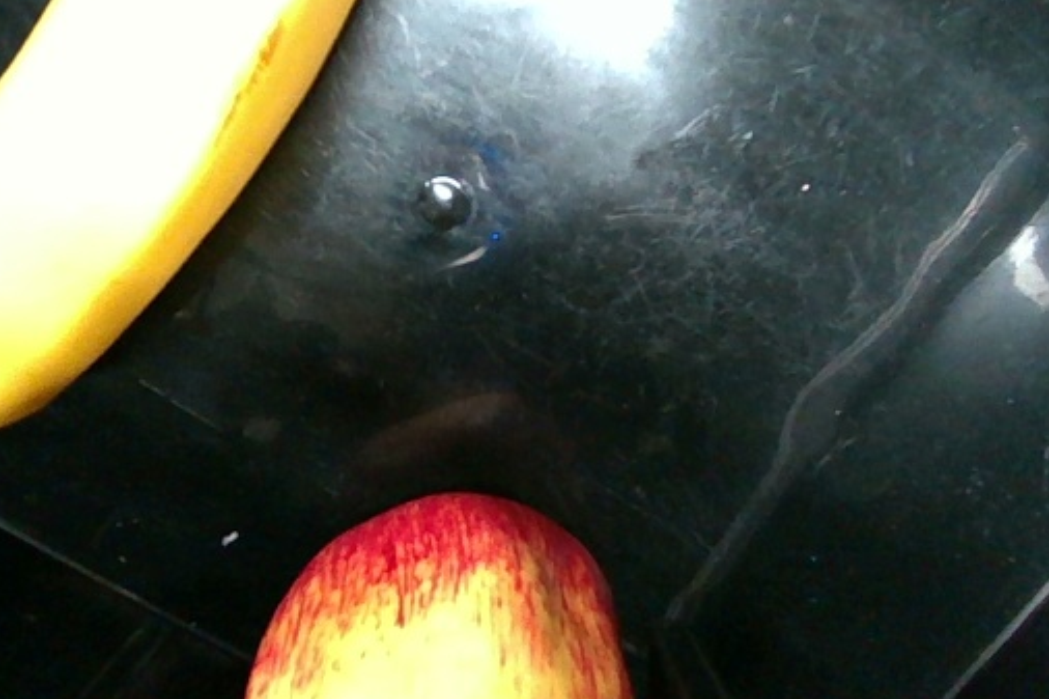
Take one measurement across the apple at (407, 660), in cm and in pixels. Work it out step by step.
True size ~ 5.9 cm
Edges: (256, 660), (622, 660)
Apparent size = 622 - 256 = 366 px
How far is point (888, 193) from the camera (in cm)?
15.0
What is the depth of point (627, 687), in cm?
12.9
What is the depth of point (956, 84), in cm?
14.4
